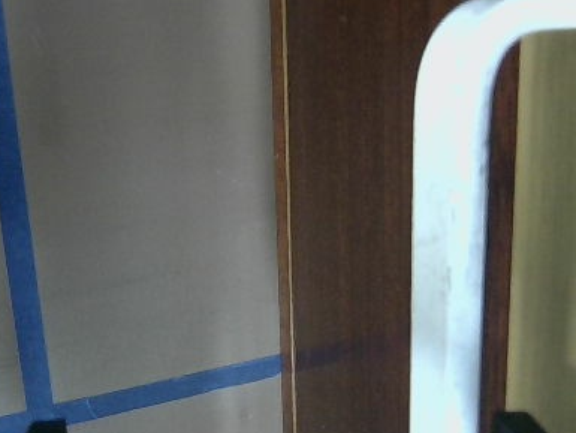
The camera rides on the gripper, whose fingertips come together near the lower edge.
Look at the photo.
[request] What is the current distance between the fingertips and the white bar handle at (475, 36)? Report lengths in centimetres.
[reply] It's 9.7 cm.
